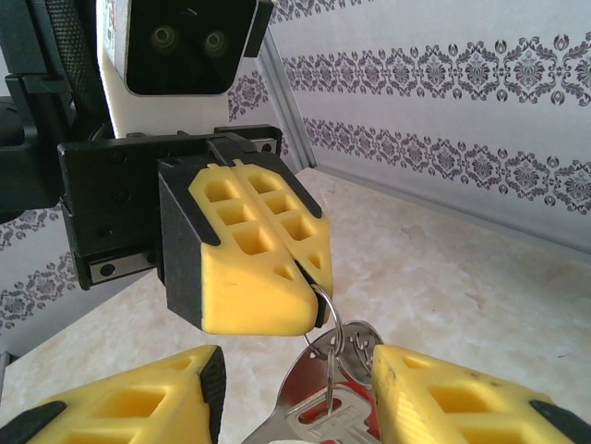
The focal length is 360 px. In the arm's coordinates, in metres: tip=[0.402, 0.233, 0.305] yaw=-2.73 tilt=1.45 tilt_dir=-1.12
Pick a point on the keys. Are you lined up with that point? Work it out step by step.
Keys: pixel (323, 416)
Where the gripper would land if lowered straight down: (319, 402)
Error right in the picture ≈ -0.001 m
Error up in the picture ≈ -0.001 m
Picture right, in the arm's axes = (cos(yaw), sin(yaw)) = (cos(-2.73), sin(-2.73)) = (-0.916, -0.400)
Picture up, in the arm's axes = (-sin(yaw), cos(yaw)) = (0.400, -0.916)
Move = error right × picture right + error up × picture up = -0.001 × (-0.916, -0.400) + (-0.001) × (0.400, -0.916) = (0.001, 0.001) m
Goal = tip + move = (0.402, 0.233) + (0.001, 0.001) = (0.403, 0.234) m
Distance to move = √(0.001² + 0.001²) = 0.001 m
Lined up (within 0.02 m)? 0.001 < 0.02, so yes
